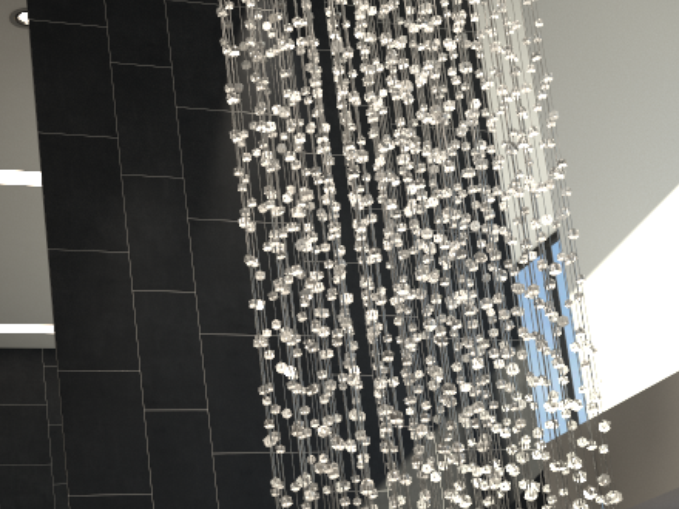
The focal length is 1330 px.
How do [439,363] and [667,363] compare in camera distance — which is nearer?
[439,363]

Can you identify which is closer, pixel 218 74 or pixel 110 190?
pixel 110 190

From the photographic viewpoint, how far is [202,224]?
247 inches

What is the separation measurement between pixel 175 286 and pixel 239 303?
0.31 meters

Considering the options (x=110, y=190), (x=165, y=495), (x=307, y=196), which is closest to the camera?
(x=307, y=196)

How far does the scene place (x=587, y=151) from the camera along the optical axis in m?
7.31

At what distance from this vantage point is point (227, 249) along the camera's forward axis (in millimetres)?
6260

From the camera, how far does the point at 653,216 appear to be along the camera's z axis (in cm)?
732

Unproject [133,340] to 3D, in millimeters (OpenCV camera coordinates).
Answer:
(-907, 371, 5892)

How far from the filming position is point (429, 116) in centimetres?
538

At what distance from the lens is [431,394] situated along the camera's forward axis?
6.37 meters

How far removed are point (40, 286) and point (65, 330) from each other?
0.22 meters

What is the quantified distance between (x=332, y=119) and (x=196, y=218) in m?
0.93

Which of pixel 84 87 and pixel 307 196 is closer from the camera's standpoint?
pixel 307 196

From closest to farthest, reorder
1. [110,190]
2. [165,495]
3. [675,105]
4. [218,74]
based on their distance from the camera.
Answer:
[165,495] < [110,190] < [218,74] < [675,105]

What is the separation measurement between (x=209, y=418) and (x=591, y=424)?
6.47ft

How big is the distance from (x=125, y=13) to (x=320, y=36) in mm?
980

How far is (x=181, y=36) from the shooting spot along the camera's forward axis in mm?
6629

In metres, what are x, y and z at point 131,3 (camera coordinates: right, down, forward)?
(-0.98, -1.14, 6.60)

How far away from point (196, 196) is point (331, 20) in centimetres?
123

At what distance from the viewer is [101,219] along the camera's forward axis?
239 inches

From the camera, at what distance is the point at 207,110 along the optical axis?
257 inches

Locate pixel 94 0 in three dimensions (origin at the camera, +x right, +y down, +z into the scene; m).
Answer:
(-1.14, -1.15, 6.53)
